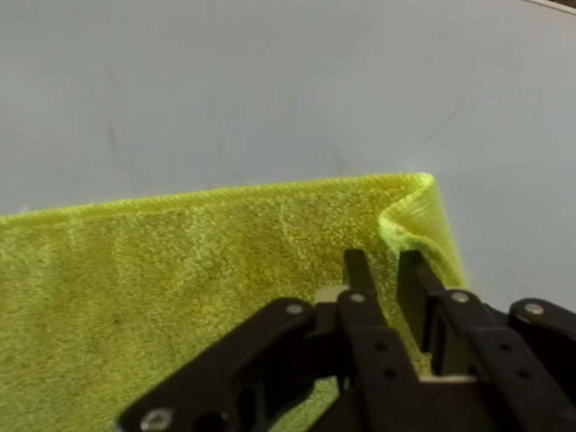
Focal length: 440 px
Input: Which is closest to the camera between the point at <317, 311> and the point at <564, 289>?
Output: point at <317, 311>
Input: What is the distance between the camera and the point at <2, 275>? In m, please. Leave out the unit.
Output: 0.193
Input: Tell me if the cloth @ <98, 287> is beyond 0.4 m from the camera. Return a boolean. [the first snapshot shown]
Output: false
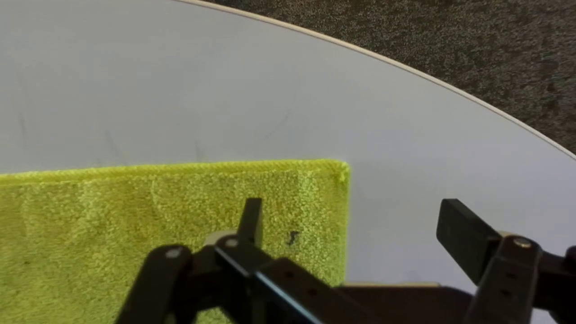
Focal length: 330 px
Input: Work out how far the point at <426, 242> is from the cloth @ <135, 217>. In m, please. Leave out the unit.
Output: 0.171
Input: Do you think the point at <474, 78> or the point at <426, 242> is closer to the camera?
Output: point at <426, 242>
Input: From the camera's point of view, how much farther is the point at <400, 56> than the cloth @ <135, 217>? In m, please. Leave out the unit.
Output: 0.713
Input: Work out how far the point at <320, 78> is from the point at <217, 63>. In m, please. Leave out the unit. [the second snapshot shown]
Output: 0.055
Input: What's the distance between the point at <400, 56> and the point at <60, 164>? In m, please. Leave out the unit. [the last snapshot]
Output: 0.884
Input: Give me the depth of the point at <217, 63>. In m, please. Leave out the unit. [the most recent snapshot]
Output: 0.173
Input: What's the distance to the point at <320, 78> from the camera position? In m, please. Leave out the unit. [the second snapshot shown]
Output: 0.177
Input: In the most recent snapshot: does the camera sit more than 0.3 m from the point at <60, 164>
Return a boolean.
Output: false
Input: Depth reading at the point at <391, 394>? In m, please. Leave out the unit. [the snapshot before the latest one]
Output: 0.081
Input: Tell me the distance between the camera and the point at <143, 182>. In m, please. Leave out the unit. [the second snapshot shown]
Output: 0.182
